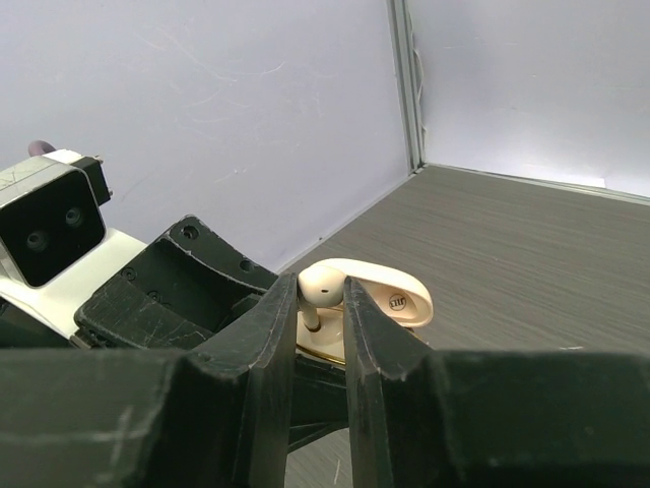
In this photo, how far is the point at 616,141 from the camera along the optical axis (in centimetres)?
61.9

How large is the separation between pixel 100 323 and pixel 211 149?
49.7 cm

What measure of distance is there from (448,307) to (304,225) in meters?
0.337

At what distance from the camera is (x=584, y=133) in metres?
0.647

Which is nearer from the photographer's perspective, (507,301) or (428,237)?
(507,301)

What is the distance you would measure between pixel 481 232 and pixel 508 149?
22.2 centimetres

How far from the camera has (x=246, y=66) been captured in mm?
606

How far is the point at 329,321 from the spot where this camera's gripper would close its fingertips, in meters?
0.019

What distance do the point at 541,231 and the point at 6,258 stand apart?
64.9 cm

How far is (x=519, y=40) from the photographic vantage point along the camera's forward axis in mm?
642

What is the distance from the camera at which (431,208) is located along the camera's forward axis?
738 millimetres

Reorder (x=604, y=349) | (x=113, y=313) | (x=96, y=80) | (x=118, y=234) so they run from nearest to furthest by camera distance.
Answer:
(x=113, y=313), (x=118, y=234), (x=604, y=349), (x=96, y=80)

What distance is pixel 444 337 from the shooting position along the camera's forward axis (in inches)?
19.50

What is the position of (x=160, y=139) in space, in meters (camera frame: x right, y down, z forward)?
(-0.233, -0.146, 0.557)

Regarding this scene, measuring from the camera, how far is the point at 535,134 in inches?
27.82

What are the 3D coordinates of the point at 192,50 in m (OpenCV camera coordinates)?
(-0.187, -0.269, 0.550)

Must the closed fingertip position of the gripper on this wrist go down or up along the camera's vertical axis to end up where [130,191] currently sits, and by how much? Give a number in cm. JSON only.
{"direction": "up", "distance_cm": 9.0}

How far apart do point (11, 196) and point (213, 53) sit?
494 millimetres

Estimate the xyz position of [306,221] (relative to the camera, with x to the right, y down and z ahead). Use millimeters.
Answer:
(-39, -43, 769)

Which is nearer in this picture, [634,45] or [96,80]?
[96,80]

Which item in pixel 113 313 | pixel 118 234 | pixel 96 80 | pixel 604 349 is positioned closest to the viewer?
pixel 113 313

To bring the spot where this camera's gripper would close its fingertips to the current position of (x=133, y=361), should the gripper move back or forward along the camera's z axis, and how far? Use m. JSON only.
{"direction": "back", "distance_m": 0.114}

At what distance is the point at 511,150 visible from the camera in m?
0.760

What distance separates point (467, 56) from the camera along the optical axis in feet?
2.372

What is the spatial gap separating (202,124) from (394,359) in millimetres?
585

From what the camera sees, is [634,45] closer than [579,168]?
Yes

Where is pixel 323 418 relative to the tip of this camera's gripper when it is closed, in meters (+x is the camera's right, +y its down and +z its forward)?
(0.002, 0.049, 0.002)
